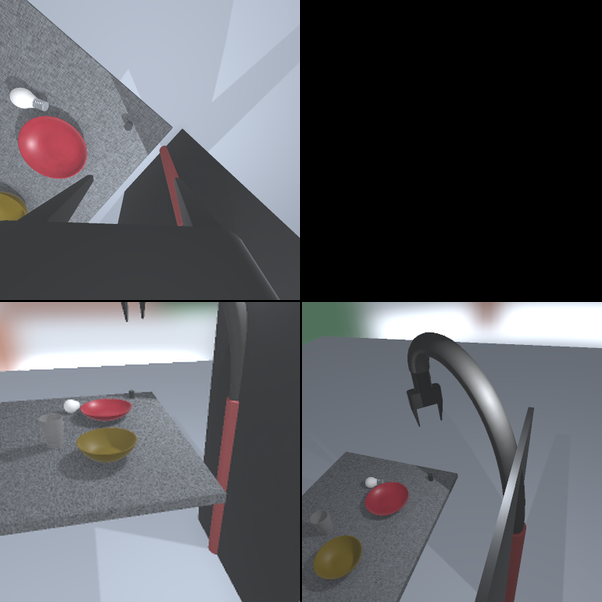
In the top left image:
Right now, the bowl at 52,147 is 40 cm from the gripper tips.
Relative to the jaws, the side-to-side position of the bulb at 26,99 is 29 cm left.
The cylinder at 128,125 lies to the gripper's left.
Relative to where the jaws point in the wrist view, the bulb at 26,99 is 8 cm up.
